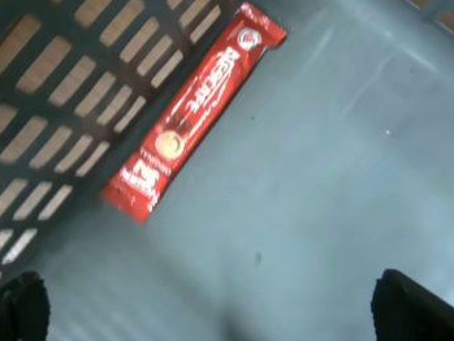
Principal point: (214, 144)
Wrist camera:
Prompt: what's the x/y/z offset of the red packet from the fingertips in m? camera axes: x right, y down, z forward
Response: (-0.049, -0.005, 0.178)

